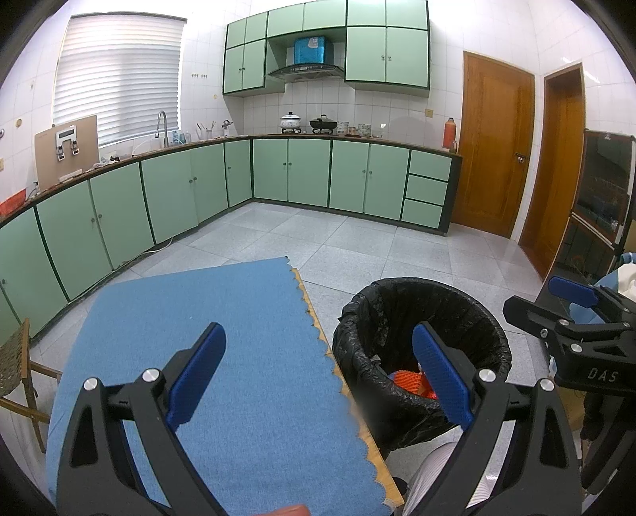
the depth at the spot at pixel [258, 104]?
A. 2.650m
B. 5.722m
A
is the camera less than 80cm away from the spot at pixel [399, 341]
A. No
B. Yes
B
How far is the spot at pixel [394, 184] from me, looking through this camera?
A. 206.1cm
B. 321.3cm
A
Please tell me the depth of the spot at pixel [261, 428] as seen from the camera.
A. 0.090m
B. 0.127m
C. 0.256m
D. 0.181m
C
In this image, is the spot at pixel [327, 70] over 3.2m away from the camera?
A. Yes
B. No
B
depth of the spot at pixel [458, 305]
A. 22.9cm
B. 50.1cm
B
